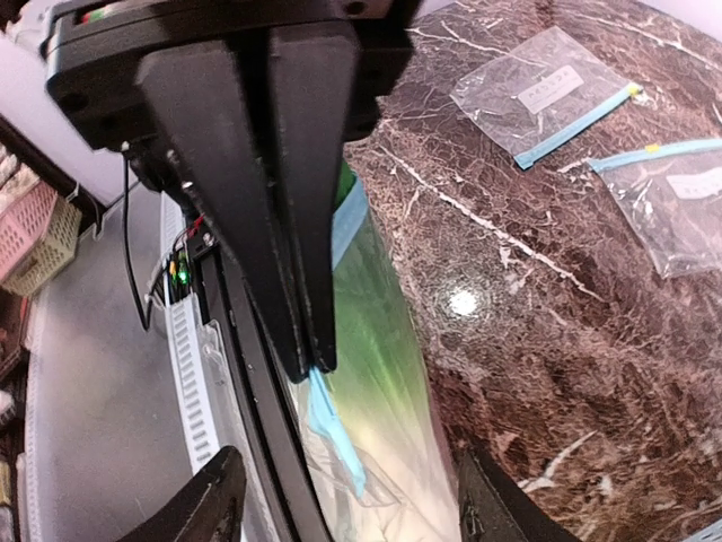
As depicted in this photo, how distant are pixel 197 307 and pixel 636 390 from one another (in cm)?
41.1

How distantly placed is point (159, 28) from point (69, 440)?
53.6 centimetres

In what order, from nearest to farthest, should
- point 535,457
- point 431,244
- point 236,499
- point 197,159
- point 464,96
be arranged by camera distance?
point 197,159
point 236,499
point 535,457
point 431,244
point 464,96

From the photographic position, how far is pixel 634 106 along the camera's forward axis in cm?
31.0

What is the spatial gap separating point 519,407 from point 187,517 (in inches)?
9.19

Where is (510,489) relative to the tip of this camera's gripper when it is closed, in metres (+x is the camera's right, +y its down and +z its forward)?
(0.034, -0.006, -0.025)

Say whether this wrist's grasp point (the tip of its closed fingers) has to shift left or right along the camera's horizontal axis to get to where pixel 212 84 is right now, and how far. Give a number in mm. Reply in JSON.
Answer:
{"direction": "left", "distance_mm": 28}

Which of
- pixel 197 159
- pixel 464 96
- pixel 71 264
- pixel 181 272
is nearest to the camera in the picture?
pixel 197 159

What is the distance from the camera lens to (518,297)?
0.275 m

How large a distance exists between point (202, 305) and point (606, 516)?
0.413 meters

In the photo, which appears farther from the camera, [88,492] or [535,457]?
[88,492]

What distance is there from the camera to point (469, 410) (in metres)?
0.249

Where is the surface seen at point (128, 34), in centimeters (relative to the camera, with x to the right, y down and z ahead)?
(-4.7, -5.0, 6.1)

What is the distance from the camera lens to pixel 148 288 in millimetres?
453

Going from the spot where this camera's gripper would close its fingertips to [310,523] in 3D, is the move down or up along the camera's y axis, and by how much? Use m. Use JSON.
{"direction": "down", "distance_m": 0.134}

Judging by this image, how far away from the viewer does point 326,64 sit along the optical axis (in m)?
0.074

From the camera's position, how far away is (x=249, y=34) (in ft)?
0.230

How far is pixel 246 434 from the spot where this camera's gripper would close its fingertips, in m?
0.242

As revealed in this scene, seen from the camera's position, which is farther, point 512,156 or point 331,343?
point 512,156

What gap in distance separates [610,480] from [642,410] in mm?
52

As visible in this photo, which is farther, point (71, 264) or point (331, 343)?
point (71, 264)

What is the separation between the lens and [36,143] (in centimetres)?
49.2

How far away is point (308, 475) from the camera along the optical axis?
26.7 cm

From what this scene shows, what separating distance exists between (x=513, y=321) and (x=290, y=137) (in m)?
0.242

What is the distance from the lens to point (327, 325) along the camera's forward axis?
0.285ft

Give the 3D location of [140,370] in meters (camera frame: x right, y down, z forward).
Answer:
(-0.241, 0.113, 0.389)

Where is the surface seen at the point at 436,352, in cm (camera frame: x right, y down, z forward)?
(6.4, 6.1, 28.0)
